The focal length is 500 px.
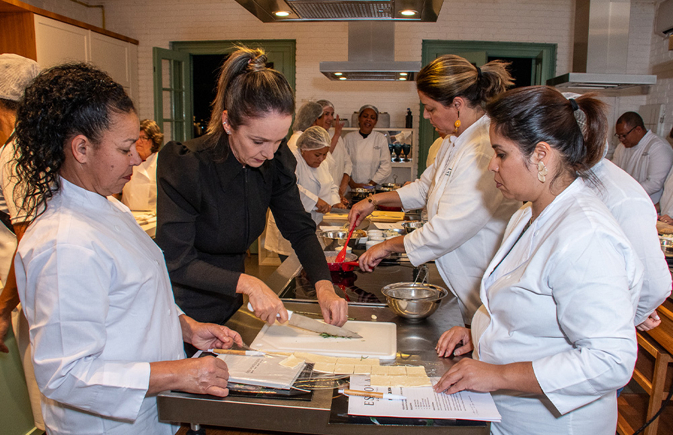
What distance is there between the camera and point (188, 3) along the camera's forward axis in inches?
265

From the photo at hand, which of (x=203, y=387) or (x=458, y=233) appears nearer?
(x=203, y=387)

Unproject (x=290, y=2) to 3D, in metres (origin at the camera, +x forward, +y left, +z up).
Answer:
(2.45, 0.23, 1.06)

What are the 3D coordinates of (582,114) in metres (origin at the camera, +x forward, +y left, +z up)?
(1.24, -0.62, 0.26)

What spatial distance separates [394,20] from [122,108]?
7.42 ft

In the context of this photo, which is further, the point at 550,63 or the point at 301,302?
the point at 550,63

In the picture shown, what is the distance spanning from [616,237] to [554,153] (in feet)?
0.85

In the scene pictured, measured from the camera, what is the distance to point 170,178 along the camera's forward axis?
1.58 meters

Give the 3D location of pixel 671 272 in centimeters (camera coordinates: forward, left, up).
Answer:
(233, -157, -26)

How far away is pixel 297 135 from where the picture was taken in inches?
189

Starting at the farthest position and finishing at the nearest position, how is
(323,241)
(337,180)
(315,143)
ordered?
(337,180)
(315,143)
(323,241)

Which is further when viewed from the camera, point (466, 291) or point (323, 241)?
point (323, 241)

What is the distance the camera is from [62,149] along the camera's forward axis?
3.52ft

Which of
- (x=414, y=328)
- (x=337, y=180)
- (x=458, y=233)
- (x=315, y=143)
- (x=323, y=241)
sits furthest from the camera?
(x=337, y=180)

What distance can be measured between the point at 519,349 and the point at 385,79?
406 cm

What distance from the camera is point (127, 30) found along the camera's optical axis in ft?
22.7

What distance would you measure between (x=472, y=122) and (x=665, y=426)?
1989mm

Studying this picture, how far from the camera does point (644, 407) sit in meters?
2.69

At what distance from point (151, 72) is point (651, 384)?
22.2 feet

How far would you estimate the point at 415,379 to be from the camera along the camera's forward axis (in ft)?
4.03

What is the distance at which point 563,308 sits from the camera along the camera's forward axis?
1.10 meters

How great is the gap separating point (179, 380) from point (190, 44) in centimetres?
662

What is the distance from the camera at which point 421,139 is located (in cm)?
674
